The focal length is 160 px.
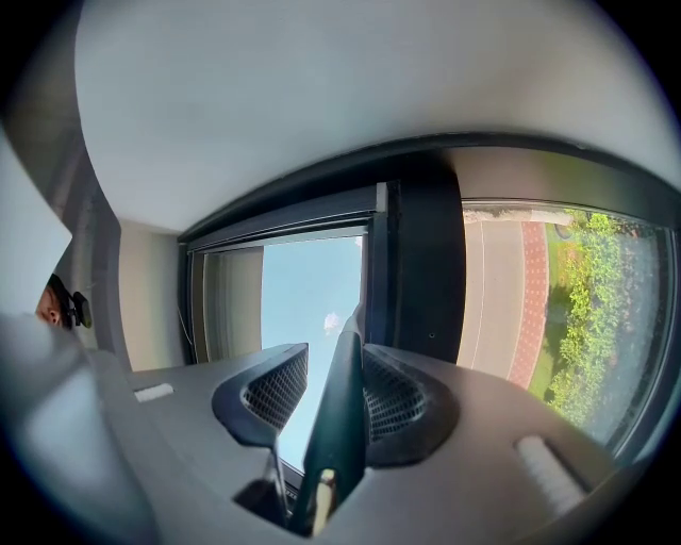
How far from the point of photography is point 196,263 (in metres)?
0.521

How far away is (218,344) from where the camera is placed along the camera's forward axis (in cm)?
58.6

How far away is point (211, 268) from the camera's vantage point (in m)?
0.578
